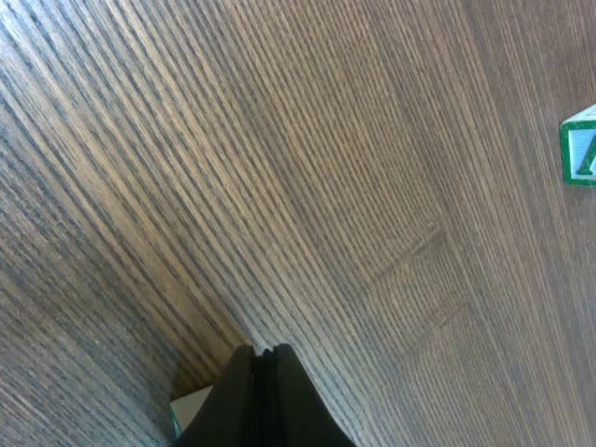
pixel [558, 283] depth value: 20.7 cm.
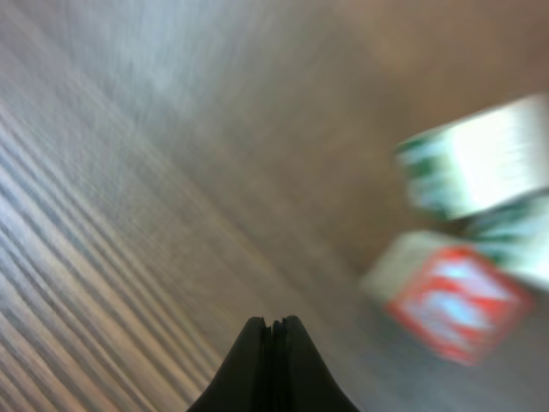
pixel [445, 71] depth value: 14.6 cm.
